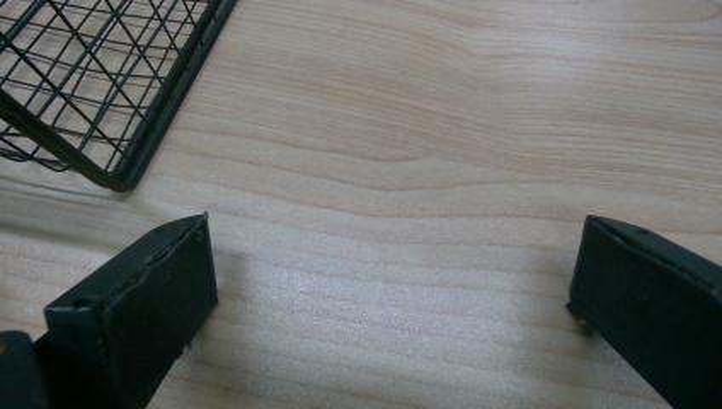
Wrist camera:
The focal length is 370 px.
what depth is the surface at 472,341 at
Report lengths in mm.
It's about 92 millimeters away.

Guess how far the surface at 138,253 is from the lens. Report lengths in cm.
Its depth is about 6.5 centimeters.

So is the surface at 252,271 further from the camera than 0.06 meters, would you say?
Yep.

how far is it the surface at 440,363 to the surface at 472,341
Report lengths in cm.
They're about 1.0 centimeters apart.

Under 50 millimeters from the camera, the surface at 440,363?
Nope.

